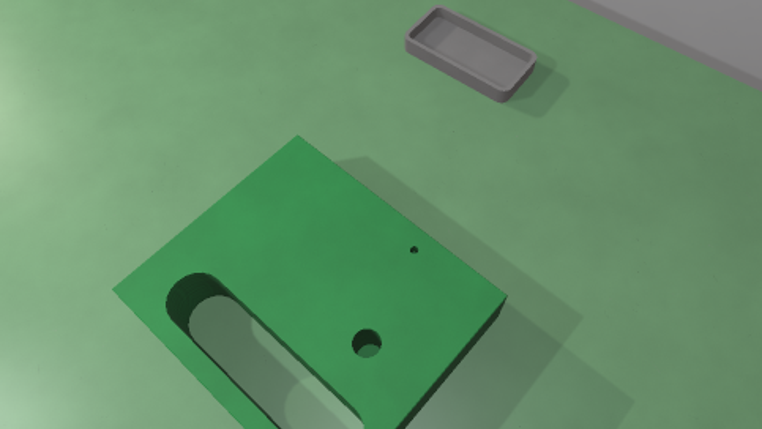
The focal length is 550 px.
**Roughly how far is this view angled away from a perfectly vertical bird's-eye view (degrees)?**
29

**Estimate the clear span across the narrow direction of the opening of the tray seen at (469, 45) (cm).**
4.4

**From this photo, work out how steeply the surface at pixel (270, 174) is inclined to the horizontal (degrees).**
0

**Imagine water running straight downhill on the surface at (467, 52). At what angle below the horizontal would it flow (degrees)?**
0

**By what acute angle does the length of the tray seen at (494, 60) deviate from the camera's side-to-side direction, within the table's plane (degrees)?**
38

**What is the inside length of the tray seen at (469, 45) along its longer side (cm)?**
9.4

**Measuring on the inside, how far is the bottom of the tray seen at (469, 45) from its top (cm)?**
1.0

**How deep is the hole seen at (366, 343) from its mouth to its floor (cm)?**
3.2

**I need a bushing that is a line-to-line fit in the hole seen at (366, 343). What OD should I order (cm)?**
1.7

